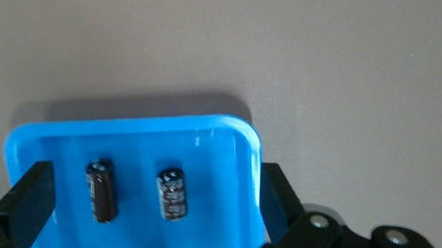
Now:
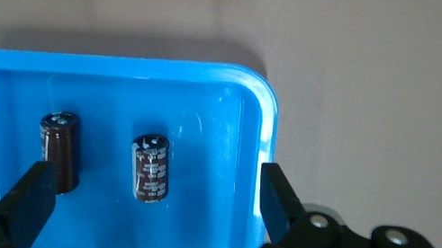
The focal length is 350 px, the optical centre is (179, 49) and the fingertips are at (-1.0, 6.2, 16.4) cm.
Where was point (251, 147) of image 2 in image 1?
[245, 172]
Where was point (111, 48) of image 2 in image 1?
[130, 108]
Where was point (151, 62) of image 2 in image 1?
[163, 120]
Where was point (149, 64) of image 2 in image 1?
[162, 121]
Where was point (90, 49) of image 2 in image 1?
[114, 112]
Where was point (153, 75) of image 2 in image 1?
[166, 128]
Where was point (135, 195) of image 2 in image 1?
[163, 216]
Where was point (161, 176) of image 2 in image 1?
[181, 200]
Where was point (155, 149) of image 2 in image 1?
[174, 181]
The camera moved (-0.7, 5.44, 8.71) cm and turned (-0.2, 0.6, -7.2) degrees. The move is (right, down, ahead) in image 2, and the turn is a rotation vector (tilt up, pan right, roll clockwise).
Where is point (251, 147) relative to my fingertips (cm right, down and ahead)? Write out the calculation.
In image 1: (245, 172)
Lens distortion: small
Corrected for the turn = (245, 172) rotated by (0.2, -0.6, 7.2) degrees = (225, 177)
Disparity in y = 177 - 147 = 30 px
Pixels from centre = 177 - 49 = 128 px
Depth = (focal length * move down - pixels from centre * move ahead) / disparity = (350 * 5.44 - 128 * 8.71) / 30 = (1904 - 1114.88) / 30 = 789.12 / 30 = 26.3 cm
Right of the camera = (x - centre x) * depth / focal length = (251 - 179) * 26.3 / 350 = 5.4 cm
Down from the camera = (y - centre y) * depth / focal length = (147 - 49) * 26.3 / 350 = 7.4 cm
From the fingertips = (right, down, depth) - fingertips = (5.4, 7.4, 26.3) - (-1.0, 6.2, 16.4) = (6.4, 1.2, 9.9) cm
Between the fingers? no
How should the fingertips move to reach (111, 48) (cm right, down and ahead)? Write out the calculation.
In image 1: (130, 108)
Lens distortion: small
Corrected for the turn = (130, 108) rotated by (0.2, -0.6, 7.2) degrees = (119, 100)
Disparity in y = 100 - 48 = 52 px
Pixels from centre = 100 - 49 = 51 px
Depth = (focal length * move down - pixels from centre * move ahead) / disparity = (350 * 5.44 - 51 * 8.71) / 52 = (1904 - 444.21) / 52 = 1459.79 / 52 = 28.1 cm
Right of the camera = (x - centre x) * depth / focal length = (111 - 179) * 28.1 / 350 = -5.5 cm
Down from the camera = (y - centre y) * depth / focal length = (48 - 49) * 28.1 / 350 = -0.1 cm
From the fingertips = (right, down, depth) - fingertips = (-5.5, -0.1, 28.1) - (-1.0, 6.2, 16.4) = (-4.5, -6.3, 11.7) cm
Between the fingers? no
